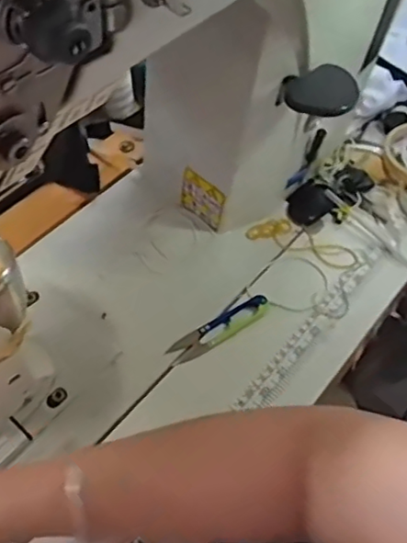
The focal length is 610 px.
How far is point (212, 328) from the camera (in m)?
0.54
